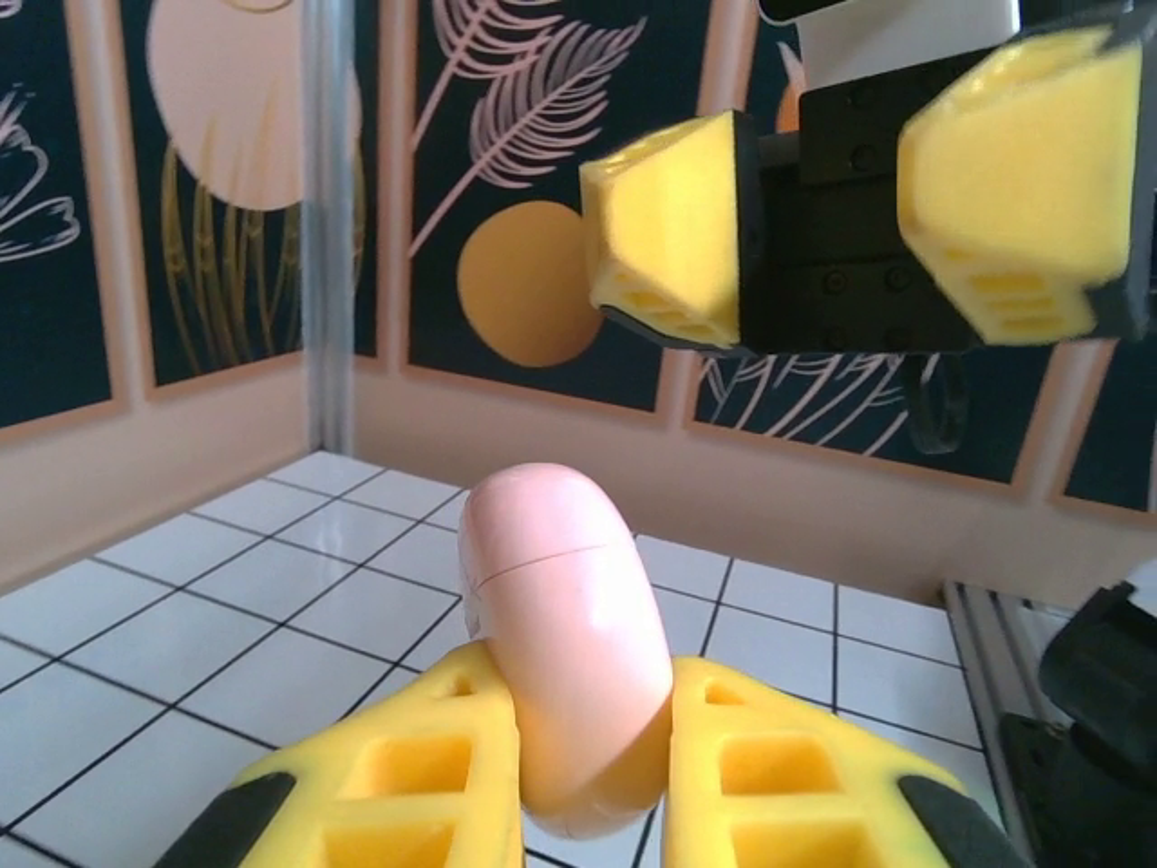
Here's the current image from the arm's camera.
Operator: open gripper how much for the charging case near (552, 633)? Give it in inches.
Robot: A grasp on the charging case near (552, 633) requires a jaw opening of about 0.8 in.
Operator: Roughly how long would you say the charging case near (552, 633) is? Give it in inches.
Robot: Along its longest axis, the charging case near (552, 633) measures 1.7 in.
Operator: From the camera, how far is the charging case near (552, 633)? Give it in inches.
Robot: The distance between the lens and the charging case near (552, 633) is 3.0 in.
